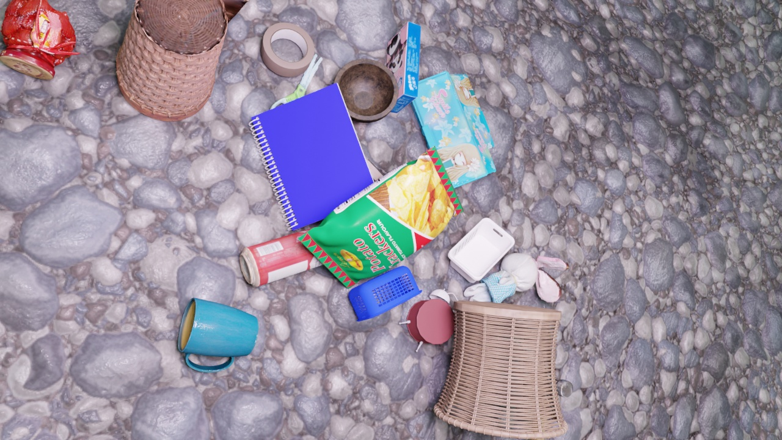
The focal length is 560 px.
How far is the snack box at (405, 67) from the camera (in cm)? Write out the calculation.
Opposite edges: (404, 24), (400, 110)
Real size ≈ 16.8 cm
Size in the image = √((404 − 400)² + (110 − 24)²) = 86 px
Depth = focal length × real size ÷ size in the image = 560 × 16.8 ÷ 86 = 109.4 cm
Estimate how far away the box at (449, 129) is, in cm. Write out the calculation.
Opposite edges: (434, 75), (475, 180)
Real size ≈ 23.3 cm
Size in the image = √((475 − 434)² + (180 − 75)²) = 113 px
Depth = focal length × real size ÷ size in the image = 560 × 23.3 ÷ 113 = 115.5 cm
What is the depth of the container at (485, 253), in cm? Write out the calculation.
Opposite edges: (501, 227), (457, 272)
Real size ≈ 12.5 cm
Size in the image = √((501 − 457)² + (272 − 227)²) = 63 px
Depth = focal length × real size ÷ size in the image = 560 × 12.5 ÷ 63 = 111.1 cm
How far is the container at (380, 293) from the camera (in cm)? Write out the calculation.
Opposite edges: (352, 308), (414, 278)
Real size ≈ 12.1 cm
Size in the image = √((414 − 352)² + (308 − 278)²) = 69 px
Depth = focal length × real size ÷ size in the image = 560 × 12.1 ÷ 69 = 98.2 cm
